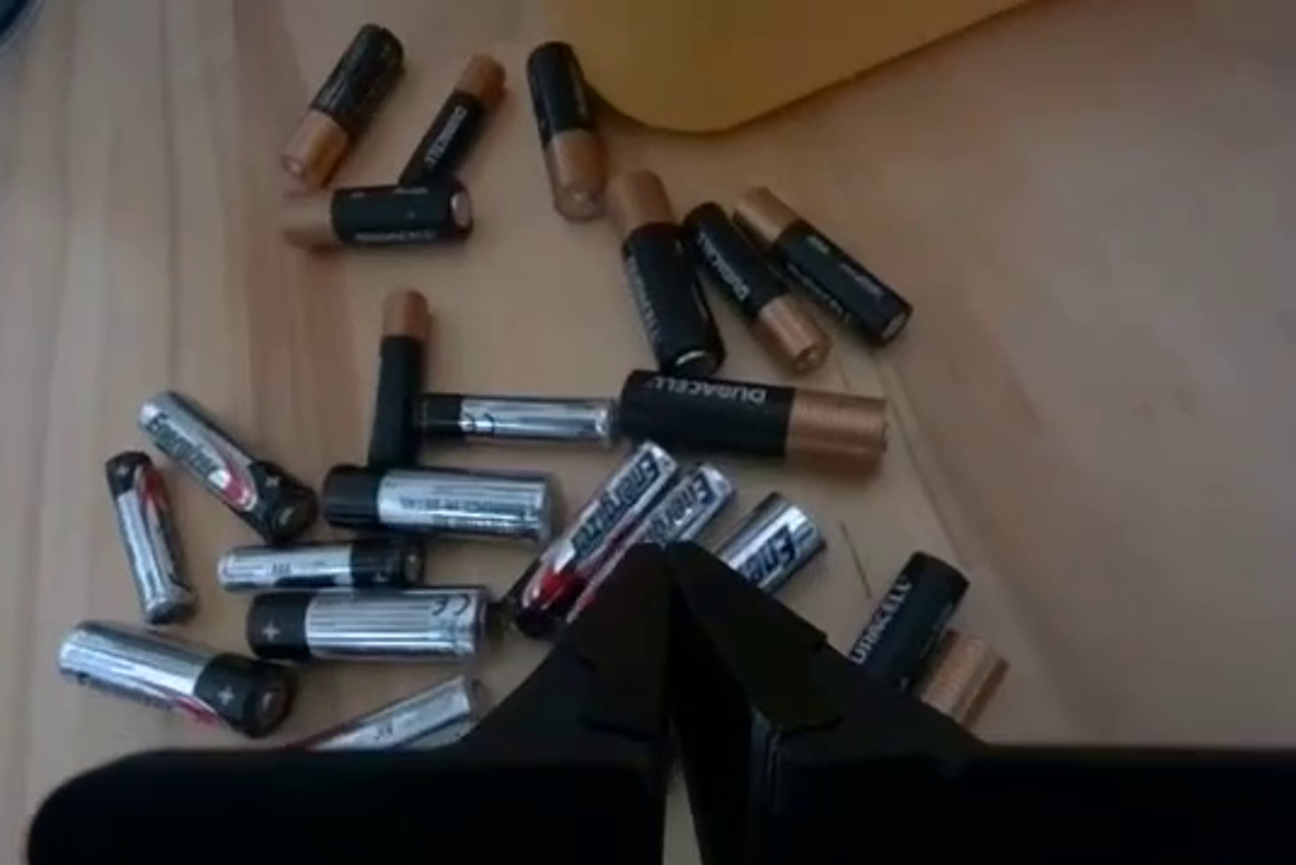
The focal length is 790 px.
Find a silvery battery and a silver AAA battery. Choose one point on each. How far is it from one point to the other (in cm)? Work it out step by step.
Silvery battery: pixel (413, 626), depth ≈ 14.5 cm
Silver AAA battery: pixel (519, 420), depth ≈ 16.1 cm
Difference across the image ≈ 4.3 cm
Depth difference = 16.1 - 14.5 = 1.6 cm
Straight-line distance = sqrt(difference across the image^2 + depth difference^2) = sqrt(4.3^2 + 1.6^2) = 4.6 cm
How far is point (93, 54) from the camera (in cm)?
27.6
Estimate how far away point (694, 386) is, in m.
0.15
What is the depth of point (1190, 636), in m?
0.12
